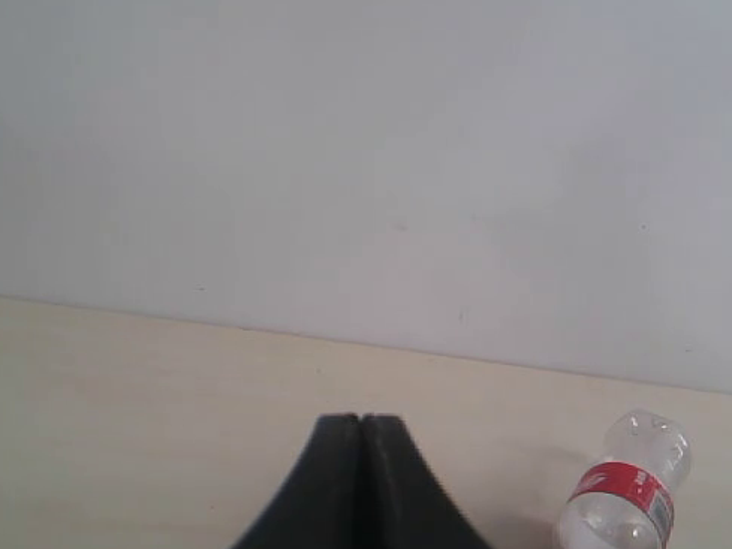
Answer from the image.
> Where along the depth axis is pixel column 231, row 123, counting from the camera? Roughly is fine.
0.61 m
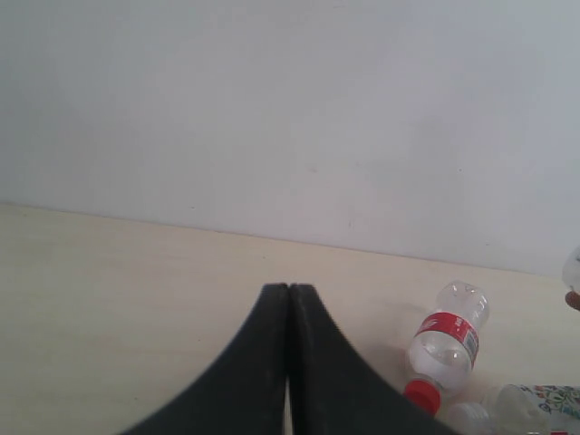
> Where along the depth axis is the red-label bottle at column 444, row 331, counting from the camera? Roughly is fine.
0.42 m
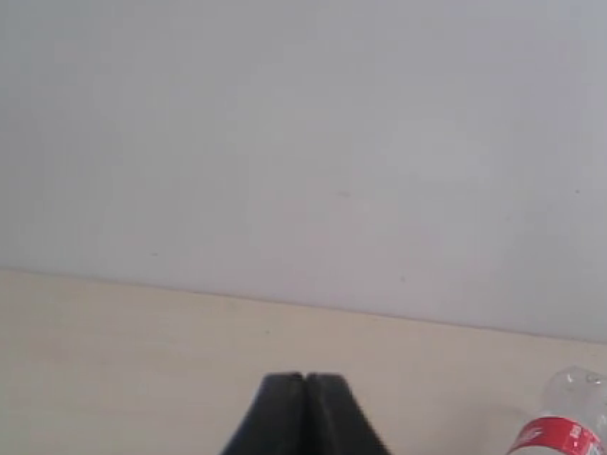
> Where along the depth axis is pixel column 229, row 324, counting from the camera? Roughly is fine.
0.65 m
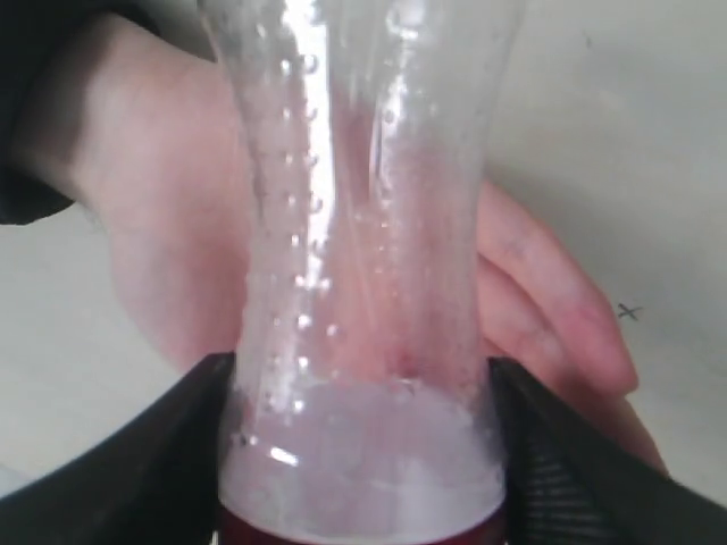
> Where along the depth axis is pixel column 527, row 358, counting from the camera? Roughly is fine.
0.16 m
